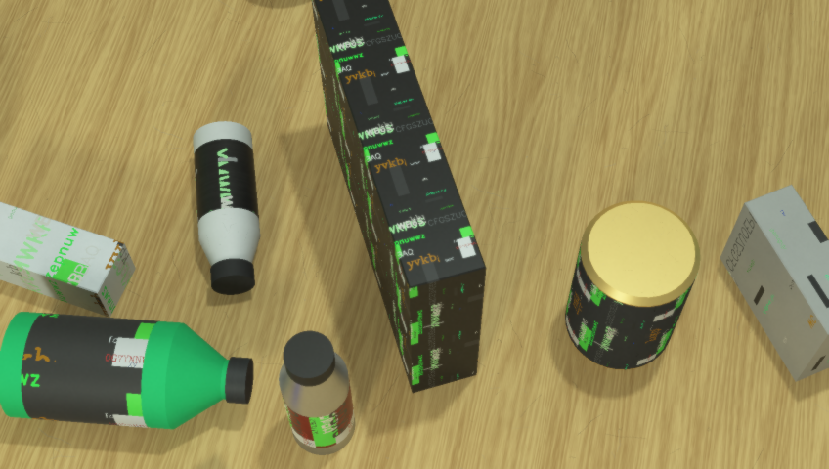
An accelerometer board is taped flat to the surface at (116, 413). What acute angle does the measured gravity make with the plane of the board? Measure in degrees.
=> 18°
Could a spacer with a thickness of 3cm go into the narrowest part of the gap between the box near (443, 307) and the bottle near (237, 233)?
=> yes
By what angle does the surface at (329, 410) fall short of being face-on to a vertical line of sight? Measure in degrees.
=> 89°
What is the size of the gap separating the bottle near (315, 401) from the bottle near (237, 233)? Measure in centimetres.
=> 9cm
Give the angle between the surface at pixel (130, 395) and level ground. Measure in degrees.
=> 45°
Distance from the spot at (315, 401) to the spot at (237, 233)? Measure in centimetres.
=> 17cm
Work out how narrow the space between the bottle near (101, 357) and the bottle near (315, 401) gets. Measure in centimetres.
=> 3cm
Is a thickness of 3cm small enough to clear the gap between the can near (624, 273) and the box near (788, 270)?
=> yes
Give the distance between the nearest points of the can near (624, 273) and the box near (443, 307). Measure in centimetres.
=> 7cm
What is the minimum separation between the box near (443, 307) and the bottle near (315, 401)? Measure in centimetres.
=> 4cm
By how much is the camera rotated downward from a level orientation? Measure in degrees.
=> 62°
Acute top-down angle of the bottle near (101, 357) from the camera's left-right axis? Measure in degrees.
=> 5°
